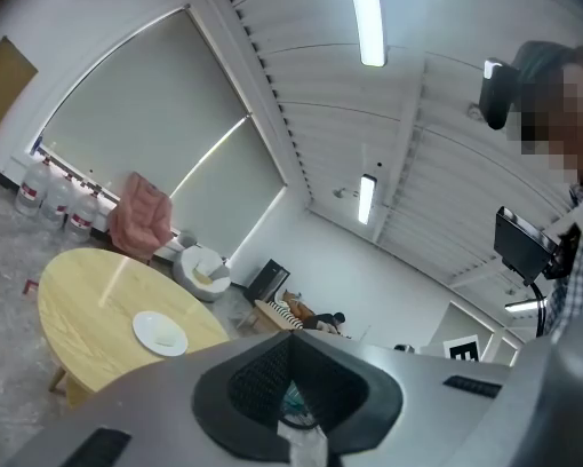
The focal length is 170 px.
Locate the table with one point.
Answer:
(88,302)

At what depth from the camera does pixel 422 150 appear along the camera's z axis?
1.495 m

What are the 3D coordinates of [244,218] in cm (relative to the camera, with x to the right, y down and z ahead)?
(-90.5, -30.1, 323.3)

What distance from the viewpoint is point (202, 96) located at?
172.9cm

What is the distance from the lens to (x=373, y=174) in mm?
2323

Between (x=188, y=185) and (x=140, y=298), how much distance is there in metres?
2.205

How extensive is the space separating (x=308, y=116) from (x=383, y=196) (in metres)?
1.644

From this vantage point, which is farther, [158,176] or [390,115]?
[158,176]

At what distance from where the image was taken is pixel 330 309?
10.651ft

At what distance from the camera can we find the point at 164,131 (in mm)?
1595

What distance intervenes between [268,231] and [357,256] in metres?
2.017

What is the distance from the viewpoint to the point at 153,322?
1.114 ft

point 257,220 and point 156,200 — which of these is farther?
point 257,220

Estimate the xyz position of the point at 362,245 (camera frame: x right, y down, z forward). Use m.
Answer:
(1.591, 0.254, 3.671)

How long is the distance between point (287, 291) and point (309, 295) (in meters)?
0.481

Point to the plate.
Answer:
(161,332)

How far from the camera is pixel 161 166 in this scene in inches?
69.53

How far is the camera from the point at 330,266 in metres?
3.640

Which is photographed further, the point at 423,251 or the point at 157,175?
the point at 423,251
